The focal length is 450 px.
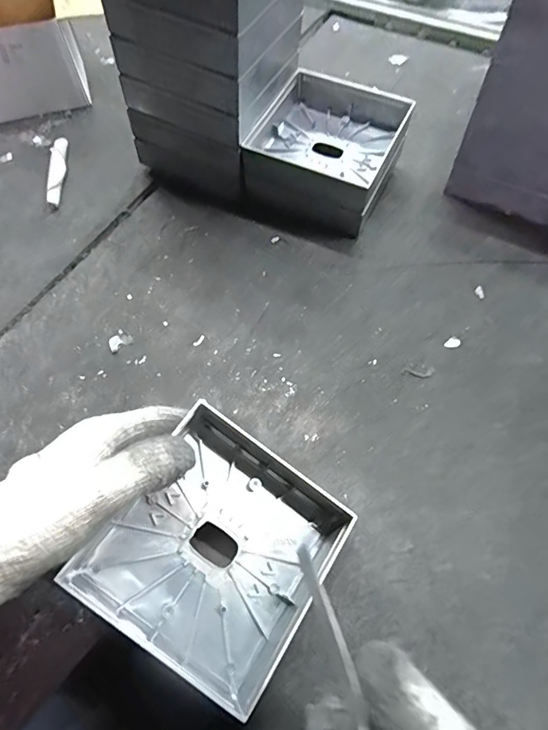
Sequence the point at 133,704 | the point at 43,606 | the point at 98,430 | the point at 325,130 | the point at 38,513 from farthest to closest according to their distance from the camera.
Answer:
the point at 43,606
the point at 325,130
the point at 133,704
the point at 98,430
the point at 38,513

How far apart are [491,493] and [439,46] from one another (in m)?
0.633

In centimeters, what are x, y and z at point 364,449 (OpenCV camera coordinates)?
(7.2, 6.8, 36.2)

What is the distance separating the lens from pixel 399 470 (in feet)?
1.156

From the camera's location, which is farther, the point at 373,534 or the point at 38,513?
the point at 373,534

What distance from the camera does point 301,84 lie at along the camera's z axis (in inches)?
19.49

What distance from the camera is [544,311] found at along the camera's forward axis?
1.390ft

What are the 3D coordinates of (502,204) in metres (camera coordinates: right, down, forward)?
(0.242, -0.170, 0.481)

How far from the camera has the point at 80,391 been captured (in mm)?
395

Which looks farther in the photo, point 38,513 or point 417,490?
point 417,490

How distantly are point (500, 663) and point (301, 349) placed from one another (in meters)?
0.266

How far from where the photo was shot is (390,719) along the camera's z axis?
0.553 feet

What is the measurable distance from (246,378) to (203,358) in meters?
0.045

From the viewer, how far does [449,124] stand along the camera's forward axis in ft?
1.846

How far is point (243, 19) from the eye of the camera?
1.141 ft

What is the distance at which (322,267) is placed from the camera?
0.458 m

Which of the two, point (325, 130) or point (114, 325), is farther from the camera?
point (325, 130)

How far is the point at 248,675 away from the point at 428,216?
44.8cm

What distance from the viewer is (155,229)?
48.9 cm

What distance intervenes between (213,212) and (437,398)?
304 millimetres

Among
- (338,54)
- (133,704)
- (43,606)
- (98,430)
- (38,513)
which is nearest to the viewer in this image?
(38,513)

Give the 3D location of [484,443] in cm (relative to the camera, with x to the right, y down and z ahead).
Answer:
(16.8, 6.2, 36.3)

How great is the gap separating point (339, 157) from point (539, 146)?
18.6 centimetres
